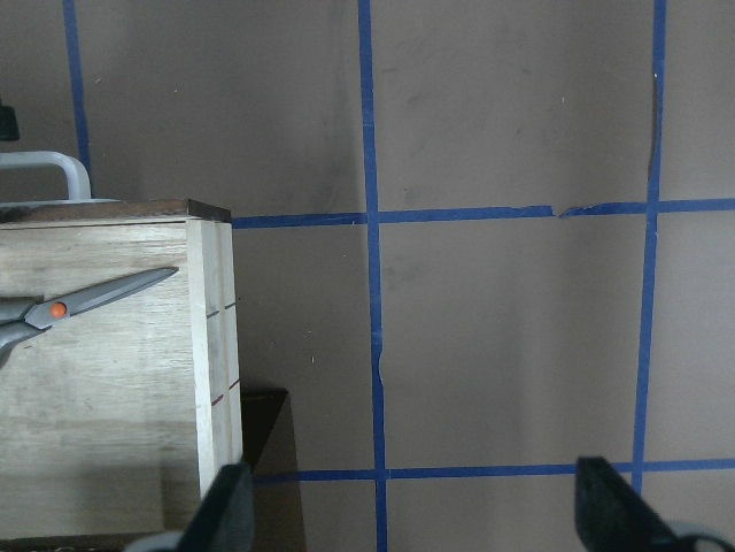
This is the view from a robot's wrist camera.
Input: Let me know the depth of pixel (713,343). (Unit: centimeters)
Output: 47.1 cm.
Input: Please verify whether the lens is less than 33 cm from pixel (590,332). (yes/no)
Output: no
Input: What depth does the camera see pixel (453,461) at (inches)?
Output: Its depth is about 19.5 in.
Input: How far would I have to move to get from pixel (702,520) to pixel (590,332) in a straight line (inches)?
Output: My estimate is 8.6 in.
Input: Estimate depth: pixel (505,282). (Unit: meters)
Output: About 0.466 m.
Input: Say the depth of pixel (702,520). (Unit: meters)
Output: About 0.501 m from the camera.
